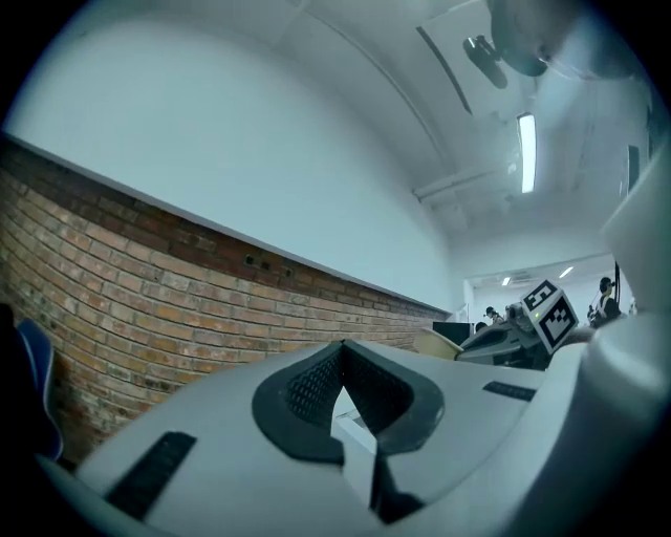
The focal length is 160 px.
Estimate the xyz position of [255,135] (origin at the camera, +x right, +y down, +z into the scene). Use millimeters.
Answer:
(-400, -627, 580)

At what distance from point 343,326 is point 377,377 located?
94.2 centimetres

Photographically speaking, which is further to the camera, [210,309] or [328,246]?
[328,246]

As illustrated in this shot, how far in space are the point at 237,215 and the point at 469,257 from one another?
155.27 inches

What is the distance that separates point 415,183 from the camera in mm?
2144

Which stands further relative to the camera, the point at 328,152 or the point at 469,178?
the point at 469,178

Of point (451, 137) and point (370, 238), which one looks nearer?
point (370, 238)

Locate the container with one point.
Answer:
(446, 340)

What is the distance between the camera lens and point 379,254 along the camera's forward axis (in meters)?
1.111

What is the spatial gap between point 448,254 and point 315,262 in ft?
10.888

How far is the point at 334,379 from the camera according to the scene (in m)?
0.093

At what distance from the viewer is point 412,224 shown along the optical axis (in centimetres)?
168.1

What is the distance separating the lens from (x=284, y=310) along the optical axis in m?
0.728

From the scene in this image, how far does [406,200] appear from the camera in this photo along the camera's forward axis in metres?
1.679

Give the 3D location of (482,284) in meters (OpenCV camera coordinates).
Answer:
(4.514, 0.588, 3.938)

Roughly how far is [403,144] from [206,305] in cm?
243.3

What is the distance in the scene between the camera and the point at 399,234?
55.39 inches

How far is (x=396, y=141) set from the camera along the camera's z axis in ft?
5.254
